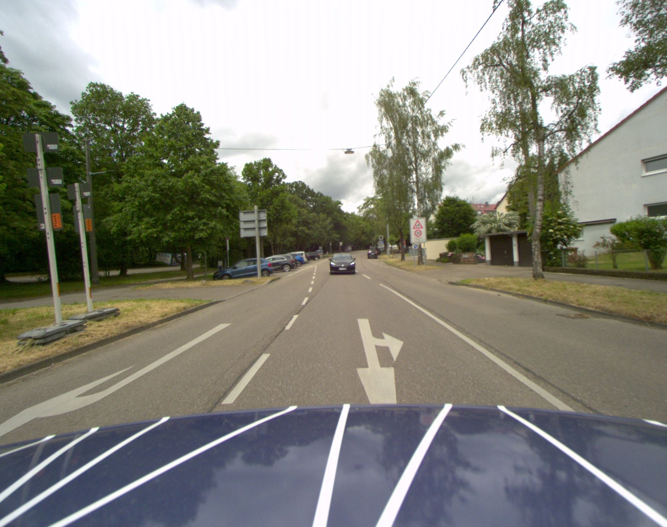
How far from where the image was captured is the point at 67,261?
21870 millimetres

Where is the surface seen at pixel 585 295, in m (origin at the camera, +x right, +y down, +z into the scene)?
(6.79, 0.85, 7.83)

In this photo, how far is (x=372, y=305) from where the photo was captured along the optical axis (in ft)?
30.3

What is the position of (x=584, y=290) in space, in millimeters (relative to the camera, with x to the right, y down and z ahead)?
(7402, 801, 8566)

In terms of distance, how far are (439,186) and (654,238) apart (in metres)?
15.9

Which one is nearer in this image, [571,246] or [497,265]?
[571,246]

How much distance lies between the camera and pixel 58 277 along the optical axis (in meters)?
22.1

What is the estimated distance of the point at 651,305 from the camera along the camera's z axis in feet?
20.4

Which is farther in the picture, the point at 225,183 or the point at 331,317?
the point at 225,183

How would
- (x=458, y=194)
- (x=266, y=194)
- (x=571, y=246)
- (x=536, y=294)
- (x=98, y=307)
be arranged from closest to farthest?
(x=536, y=294), (x=98, y=307), (x=571, y=246), (x=266, y=194), (x=458, y=194)

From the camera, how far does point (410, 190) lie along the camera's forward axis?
24.2 m

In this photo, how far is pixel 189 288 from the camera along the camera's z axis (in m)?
16.2

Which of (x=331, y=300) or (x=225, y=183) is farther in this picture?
(x=225, y=183)

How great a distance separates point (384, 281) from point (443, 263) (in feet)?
47.2

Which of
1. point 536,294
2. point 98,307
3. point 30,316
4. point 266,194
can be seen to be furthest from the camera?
point 266,194

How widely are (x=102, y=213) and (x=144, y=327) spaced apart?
20.8 metres

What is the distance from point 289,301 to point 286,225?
36.7 m

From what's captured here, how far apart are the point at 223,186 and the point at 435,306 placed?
611 inches

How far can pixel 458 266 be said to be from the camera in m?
23.3

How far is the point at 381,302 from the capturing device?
9839mm

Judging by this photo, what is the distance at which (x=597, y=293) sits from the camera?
7.89m

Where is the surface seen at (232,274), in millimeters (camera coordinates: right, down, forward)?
(-6475, 713, 19882)

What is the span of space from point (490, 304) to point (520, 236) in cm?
1358
